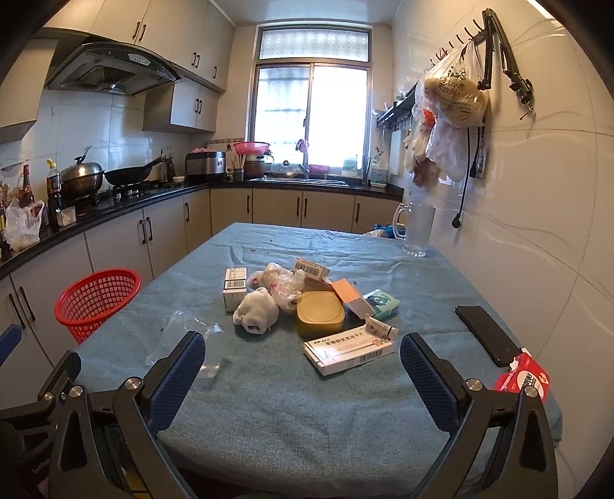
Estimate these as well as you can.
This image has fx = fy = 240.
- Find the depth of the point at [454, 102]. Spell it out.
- Forty-nine centimetres
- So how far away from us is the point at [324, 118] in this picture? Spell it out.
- One hundred ninety centimetres
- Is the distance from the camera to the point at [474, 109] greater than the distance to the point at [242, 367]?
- Yes
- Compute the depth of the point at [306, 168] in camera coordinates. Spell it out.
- One hundred eighty-nine centimetres
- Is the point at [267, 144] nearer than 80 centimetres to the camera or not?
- No
